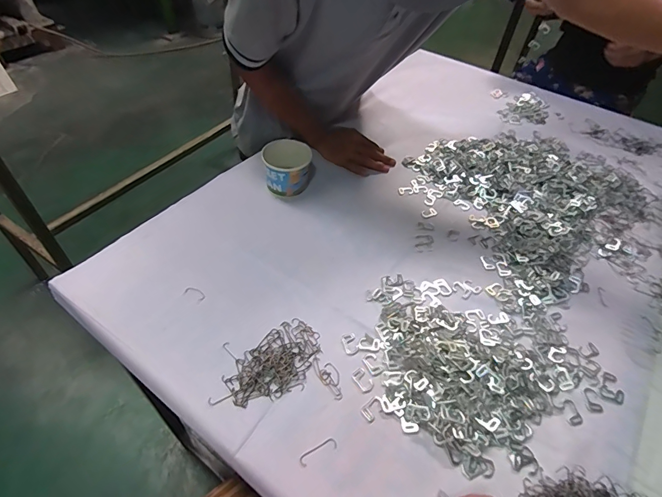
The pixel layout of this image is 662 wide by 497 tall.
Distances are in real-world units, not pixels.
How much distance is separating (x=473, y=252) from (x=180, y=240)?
1.654 feet

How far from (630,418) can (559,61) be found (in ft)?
3.64

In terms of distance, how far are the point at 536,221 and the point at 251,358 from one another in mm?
550

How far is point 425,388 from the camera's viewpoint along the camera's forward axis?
0.49 metres

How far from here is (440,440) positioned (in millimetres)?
465

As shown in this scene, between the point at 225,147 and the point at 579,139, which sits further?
the point at 225,147

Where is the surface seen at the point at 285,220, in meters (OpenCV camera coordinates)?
(-0.083, -0.051, 0.703)

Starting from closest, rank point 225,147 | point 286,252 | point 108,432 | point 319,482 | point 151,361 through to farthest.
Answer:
point 319,482
point 151,361
point 286,252
point 108,432
point 225,147

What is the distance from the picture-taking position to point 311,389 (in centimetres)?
49.8

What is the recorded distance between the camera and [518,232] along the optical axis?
2.287 feet

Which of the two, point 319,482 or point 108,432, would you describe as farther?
point 108,432

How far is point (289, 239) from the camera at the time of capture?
2.213 feet

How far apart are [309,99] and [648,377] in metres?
0.73

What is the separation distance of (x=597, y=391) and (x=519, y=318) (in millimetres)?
130

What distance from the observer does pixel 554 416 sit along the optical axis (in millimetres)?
497

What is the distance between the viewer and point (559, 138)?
0.94 metres

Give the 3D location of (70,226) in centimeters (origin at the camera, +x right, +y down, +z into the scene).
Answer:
(-88.4, -7.6, 129.3)

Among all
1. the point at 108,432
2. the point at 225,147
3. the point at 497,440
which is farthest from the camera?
the point at 225,147

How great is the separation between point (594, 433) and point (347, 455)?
0.31m

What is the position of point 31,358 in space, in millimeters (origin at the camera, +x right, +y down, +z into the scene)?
(-1026, 377, 1306)

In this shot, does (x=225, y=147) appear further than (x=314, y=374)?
Yes

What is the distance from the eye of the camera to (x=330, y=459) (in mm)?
444

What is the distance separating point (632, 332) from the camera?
587 mm
